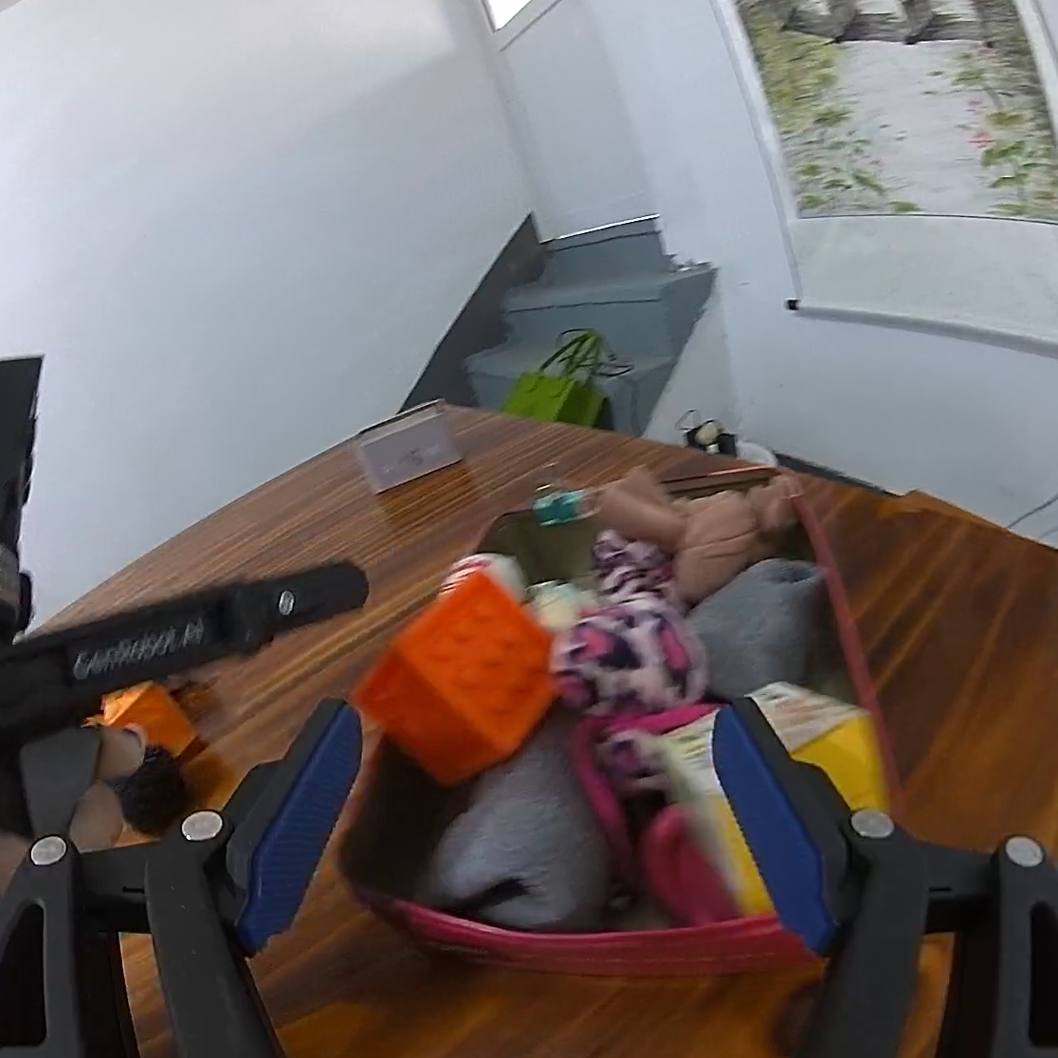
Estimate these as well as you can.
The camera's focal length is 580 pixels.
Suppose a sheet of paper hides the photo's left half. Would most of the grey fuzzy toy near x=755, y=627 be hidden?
No
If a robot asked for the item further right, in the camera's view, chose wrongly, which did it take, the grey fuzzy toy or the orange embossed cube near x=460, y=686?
The orange embossed cube
